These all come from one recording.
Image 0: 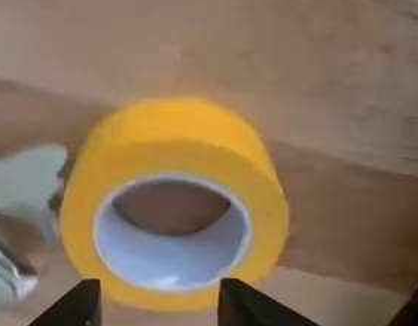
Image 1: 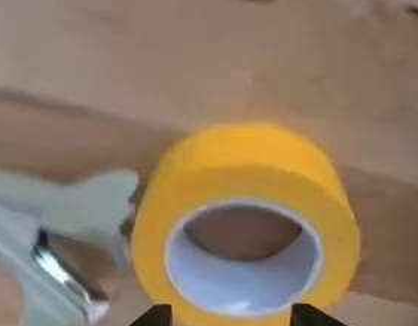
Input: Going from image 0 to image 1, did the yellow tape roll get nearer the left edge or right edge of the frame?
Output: right edge
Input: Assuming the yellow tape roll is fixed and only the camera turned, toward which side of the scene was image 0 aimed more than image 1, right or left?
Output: right
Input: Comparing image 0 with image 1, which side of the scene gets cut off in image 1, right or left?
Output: right
